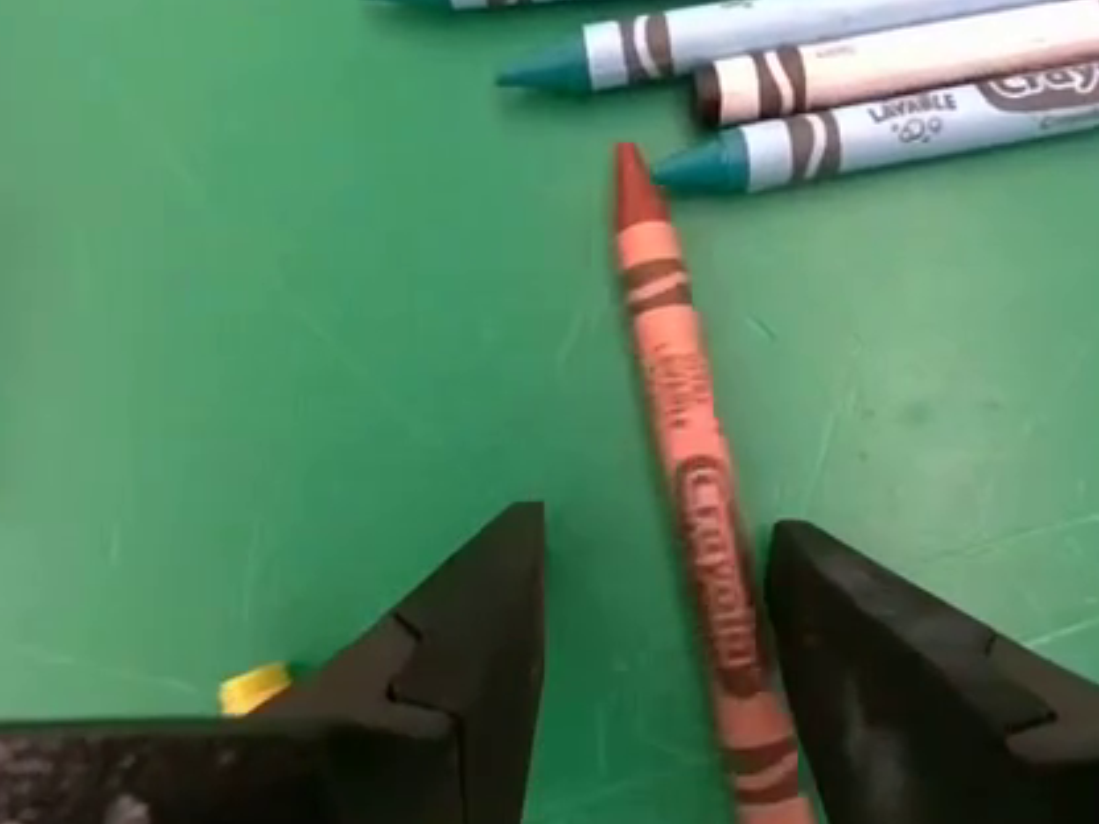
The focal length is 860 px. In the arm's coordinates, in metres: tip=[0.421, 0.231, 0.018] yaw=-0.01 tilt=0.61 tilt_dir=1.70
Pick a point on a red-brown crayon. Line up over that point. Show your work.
Red-brown crayon: at (693, 500)
Going straight down, the gripper lands at: (678, 555)
Gap right in the image ≈ 0.002 m
Gap up in the image ≈ 0.006 m
Image right, in the arm's axes = (cos(yaw), sin(yaw)) = (cos(-0.01), sin(-0.01)) = (1.000, -0.010)
Image up, in the arm's axes = (-sin(yaw), cos(yaw)) = (0.010, 1.000)
Move = gap right × image right + gap up × image up = 0.002 × (1.000, -0.010) + 0.006 × (0.010, 1.000) = (0.002, 0.006) m
New position = tip + move = (0.421, 0.231) + (0.002, 0.006) = (0.423, 0.237) m
Distance to move = √(0.002² + 0.006²) = 0.006 m
Lined up to begin with (within 0.02 m)? 0.006 < 0.02, so yes
